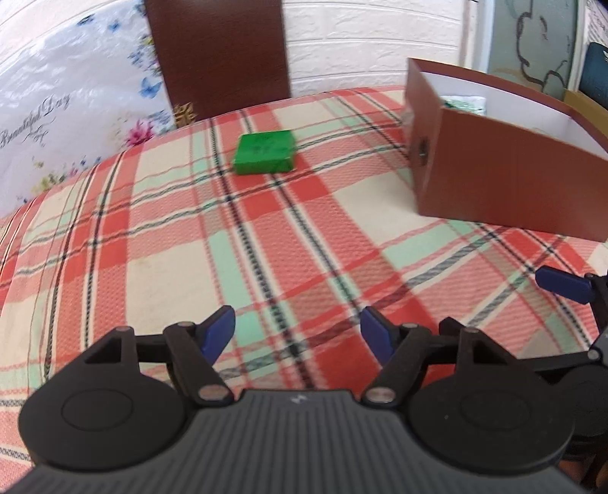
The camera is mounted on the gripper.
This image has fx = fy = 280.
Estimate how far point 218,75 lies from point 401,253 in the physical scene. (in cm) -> I'd say 37.0 centimeters.
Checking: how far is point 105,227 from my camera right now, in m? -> Estimated at 0.247 meters.
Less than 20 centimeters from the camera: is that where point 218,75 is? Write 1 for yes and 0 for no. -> 0
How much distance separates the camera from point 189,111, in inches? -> It's roughly 15.3 inches from the lens.
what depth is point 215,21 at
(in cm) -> Estimated at 30.5 centimeters.
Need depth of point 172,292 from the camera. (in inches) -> It's 7.6 inches away.
